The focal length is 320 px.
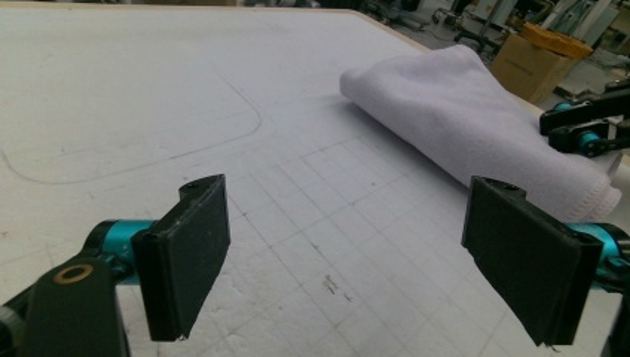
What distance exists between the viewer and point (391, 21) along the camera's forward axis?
10.228 ft

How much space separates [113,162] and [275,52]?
21.6 cm

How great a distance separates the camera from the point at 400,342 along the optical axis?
0.443 ft

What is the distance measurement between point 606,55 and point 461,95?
4.62 m

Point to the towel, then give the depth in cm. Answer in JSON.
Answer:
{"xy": [477, 125], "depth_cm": 21.5}

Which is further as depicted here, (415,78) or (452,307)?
(415,78)

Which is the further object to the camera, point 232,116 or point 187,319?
point 232,116

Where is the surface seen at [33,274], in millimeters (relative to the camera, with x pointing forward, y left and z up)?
(119, 105, -36)

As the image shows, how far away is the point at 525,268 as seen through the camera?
0.240ft

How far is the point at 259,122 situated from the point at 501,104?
0.22 m

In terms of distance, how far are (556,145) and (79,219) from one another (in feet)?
1.11

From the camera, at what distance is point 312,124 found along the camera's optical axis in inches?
9.76

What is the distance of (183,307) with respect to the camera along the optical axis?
0.07 m

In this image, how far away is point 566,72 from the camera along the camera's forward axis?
7.713 ft

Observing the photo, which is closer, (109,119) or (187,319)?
(187,319)

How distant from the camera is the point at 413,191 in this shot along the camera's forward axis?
21.7 cm

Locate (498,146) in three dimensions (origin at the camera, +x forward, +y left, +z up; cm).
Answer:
(20.5, -11.8, 2.0)

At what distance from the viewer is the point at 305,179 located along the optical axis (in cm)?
19.8
